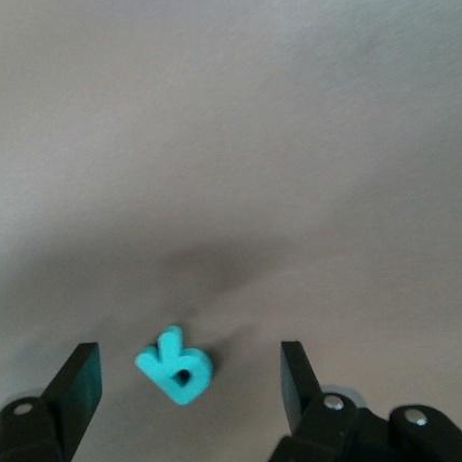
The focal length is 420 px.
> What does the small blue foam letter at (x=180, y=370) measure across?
3.2cm.
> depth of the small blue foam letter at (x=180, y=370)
20.4cm.
